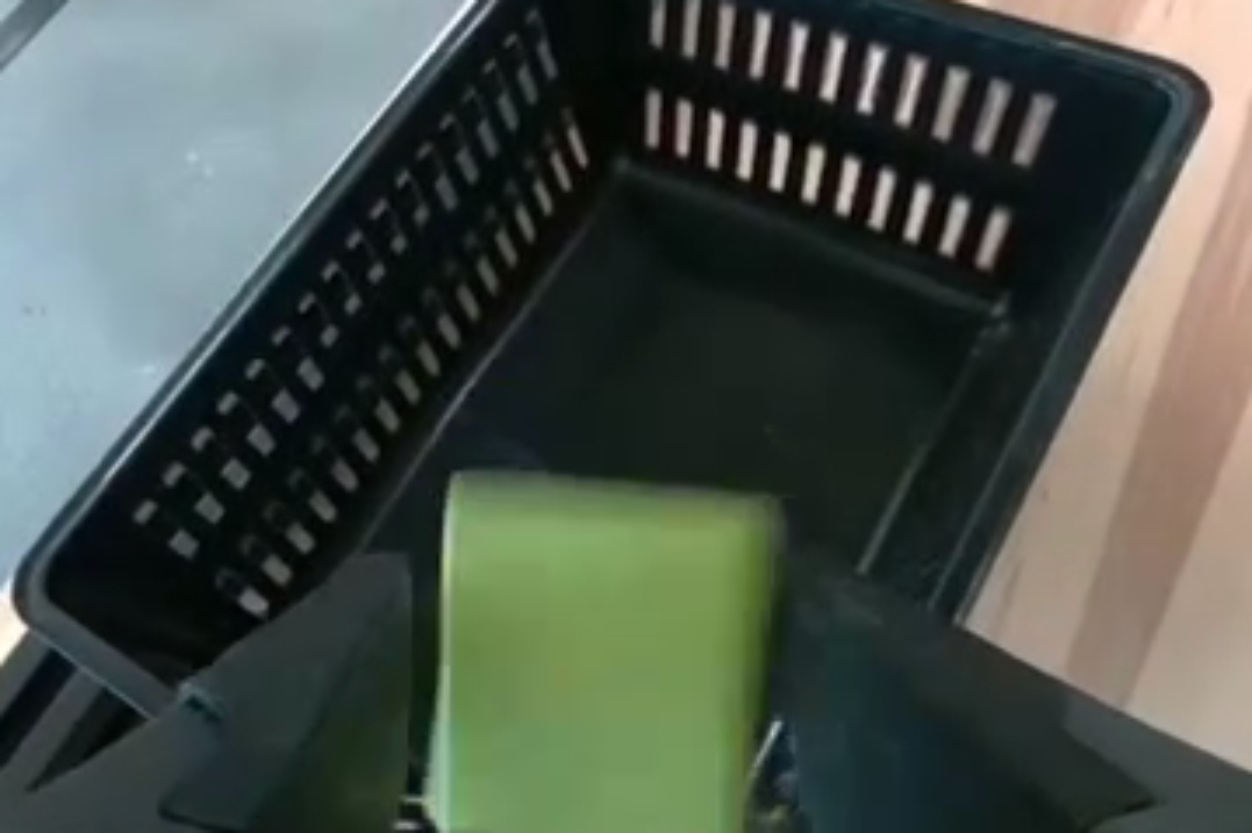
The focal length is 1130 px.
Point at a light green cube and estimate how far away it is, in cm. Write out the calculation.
Position in the image: (605, 660)
Opposite edges: (439, 657), (766, 682)
Apparent size = √((766 − 439)² + (682 − 657)²) = 328 px
Actual size ≈ 2.9 cm
Distance = focal length × actual size / apparent size = 1130 × 2.9 / 328 = 10.0 cm
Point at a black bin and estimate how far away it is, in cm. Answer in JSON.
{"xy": [674, 437], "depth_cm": 20.9}
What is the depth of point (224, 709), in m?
0.07
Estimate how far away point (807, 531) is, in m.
0.20
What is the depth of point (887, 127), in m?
0.20
